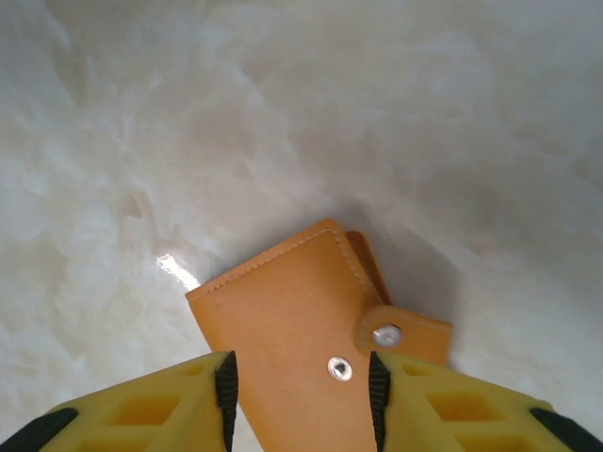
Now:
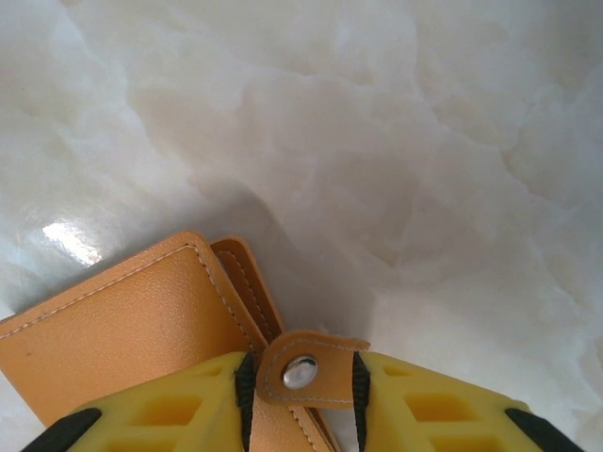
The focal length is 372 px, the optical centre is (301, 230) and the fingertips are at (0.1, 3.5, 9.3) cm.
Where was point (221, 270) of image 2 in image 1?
[350, 247]
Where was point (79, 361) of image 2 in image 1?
[250, 309]
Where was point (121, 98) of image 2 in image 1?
[283, 136]
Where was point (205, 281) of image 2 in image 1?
[339, 253]
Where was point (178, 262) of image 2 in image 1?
[321, 240]
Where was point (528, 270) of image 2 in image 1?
[600, 259]
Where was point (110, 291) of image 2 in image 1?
[275, 261]
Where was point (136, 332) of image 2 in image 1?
[289, 291]
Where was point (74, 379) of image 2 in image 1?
[245, 323]
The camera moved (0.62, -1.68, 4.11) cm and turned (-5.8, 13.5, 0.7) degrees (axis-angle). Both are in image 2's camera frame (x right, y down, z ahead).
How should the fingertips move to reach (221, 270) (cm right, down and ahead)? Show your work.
In image 1: (350, 247)
Lens distortion: small
Corrected for the turn = (350, 247) rotated by (5.8, -13.5, -0.7) degrees = (262, 209)
Disparity in y = 209 - 270 = -61 px
Pixels from centre = 209 - 230 = -21 px
Depth = (focal length * move down - pixels from centre * move ahead) / disparity = (372 * (-1.68) - (-21) * 4.11) / (-61) = (-624.96 - (-86.31)) / (-61) = -538.65 / (-61) = 8.8 cm
Right of the camera = (x - centre x) * depth / focal length = (221 - 301) * 8.8 / 372 = -1.9 cm
Down from the camera = (y - centre y) * depth / focal length = (270 - 230) * 8.8 / 372 = 0.9 cm
From the fingertips = (right, down, depth) - fingertips = (-1.9, 0.9, 8.8) - (0.1, 3.5, 9.3) = (-2.0, -2.6, -0.5) cm
Between the fingers? no
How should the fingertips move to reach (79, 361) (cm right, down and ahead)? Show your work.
In image 1: (250, 309)
Lens distortion: small
Corrected for the turn = (250, 309) rotated by (5.8, -13.5, -0.7) degrees = (158, 275)
Disparity in y = 275 - 361 = -86 px
Pixels from centre = 275 - 230 = 45 px
Depth = (focal length * move down - pixels from centre * move ahead) / disparity = (372 * (-1.68) - 45 * 4.11) / (-86) = (-624.96 - 184.95) / (-86) = -809.91 / (-86) = 9.4 cm
Right of the camera = (x - centre x) * depth / focal length = (79 - 301) * 9.4 / 372 = -5.6 cm
Down from the camera = (y - centre y) * depth / focal length = (361 - 230) * 9.4 / 372 = 3.3 cm
From the fingertips = (right, down, depth) - fingertips = (-5.6, 3.3, 9.4) - (0.1, 3.5, 9.3) = (-5.7, -0.2, 0.1) cm
Between the fingers? no
